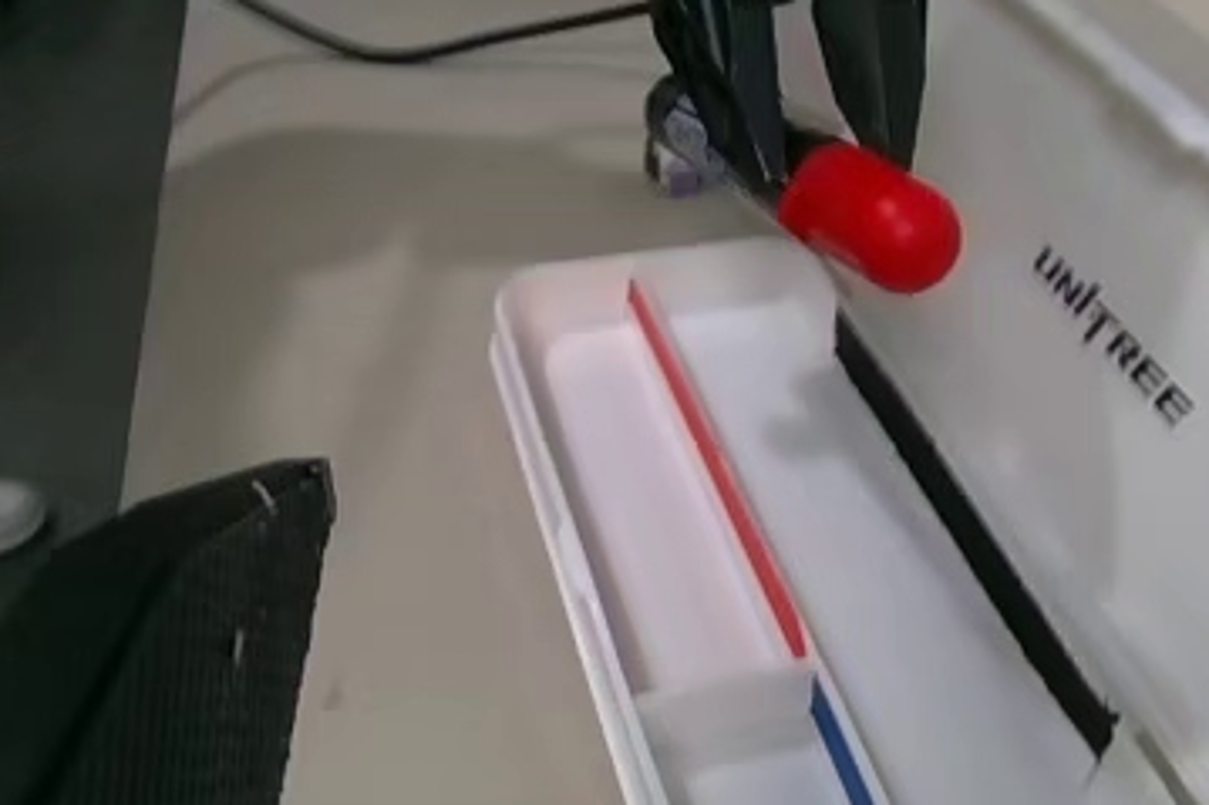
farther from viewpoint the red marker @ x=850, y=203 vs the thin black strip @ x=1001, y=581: the thin black strip
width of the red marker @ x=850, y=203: 17 millimetres
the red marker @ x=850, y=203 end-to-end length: 31 millimetres
